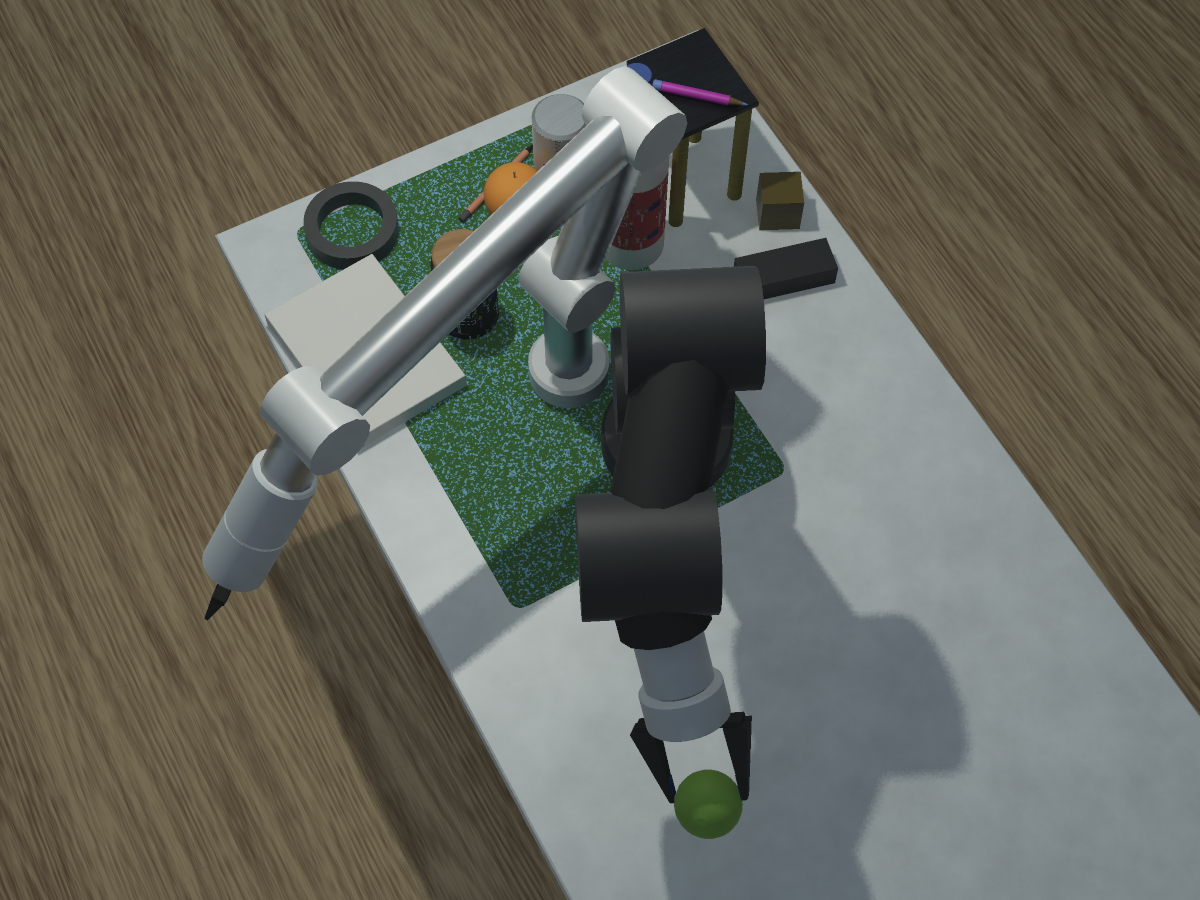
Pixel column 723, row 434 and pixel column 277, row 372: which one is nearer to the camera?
Pixel column 723, row 434, I think.

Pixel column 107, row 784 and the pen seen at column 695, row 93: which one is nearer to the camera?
The pen seen at column 695, row 93, I think.

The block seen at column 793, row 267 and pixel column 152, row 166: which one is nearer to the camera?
The block seen at column 793, row 267, I think.

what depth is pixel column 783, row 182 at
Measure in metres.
2.07 m from the camera.

